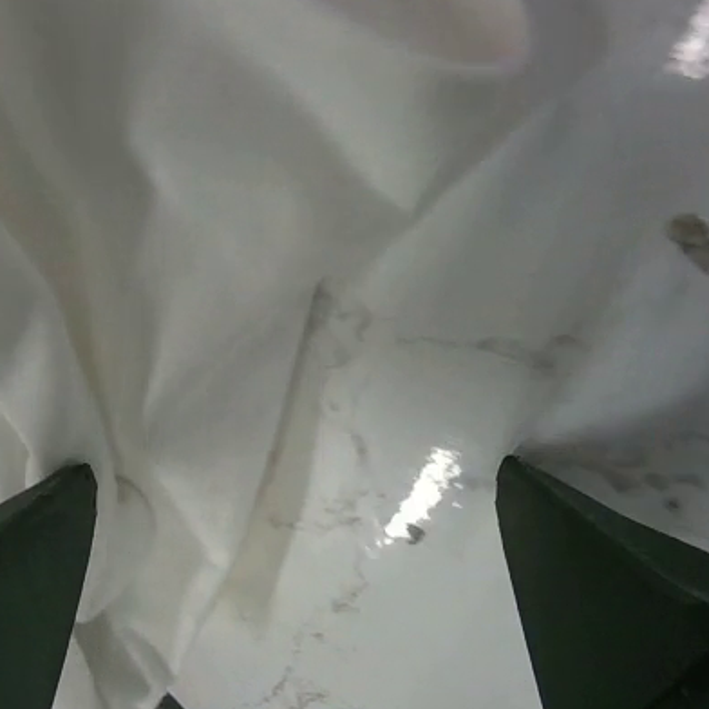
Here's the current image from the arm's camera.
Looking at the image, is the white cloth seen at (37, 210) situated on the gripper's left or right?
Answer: Left.
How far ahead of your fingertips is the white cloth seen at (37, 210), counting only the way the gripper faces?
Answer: 35 millimeters or so.
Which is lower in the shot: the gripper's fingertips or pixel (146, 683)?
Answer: Pixel (146, 683) is lower in the shot.
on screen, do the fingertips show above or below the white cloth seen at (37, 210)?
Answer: The fingertips appear below the white cloth seen at (37, 210) in the image.
